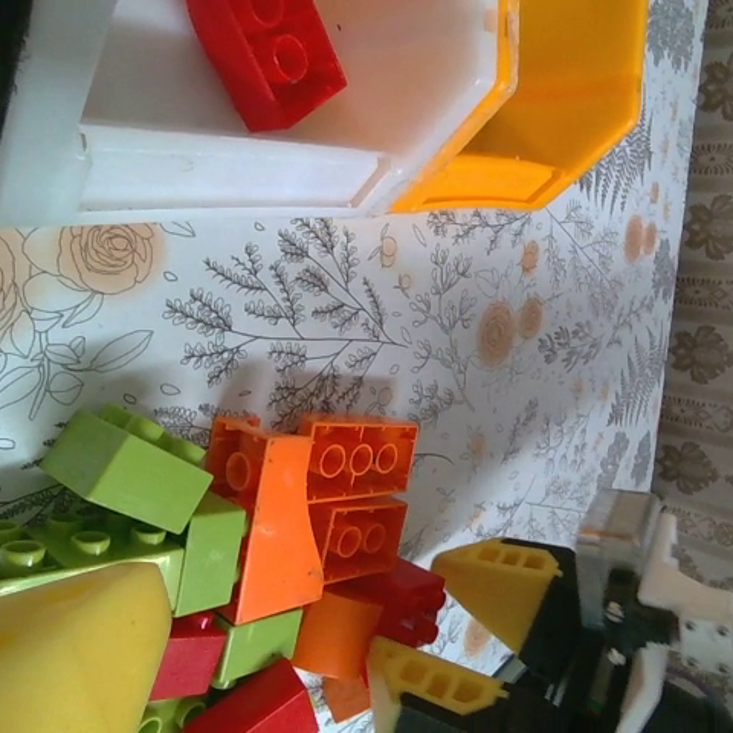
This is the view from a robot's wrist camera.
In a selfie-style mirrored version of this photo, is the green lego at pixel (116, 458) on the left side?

no

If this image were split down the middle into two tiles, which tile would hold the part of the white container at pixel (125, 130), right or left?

left

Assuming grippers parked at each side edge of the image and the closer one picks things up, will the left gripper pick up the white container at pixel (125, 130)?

yes

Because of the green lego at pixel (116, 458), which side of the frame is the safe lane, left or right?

right

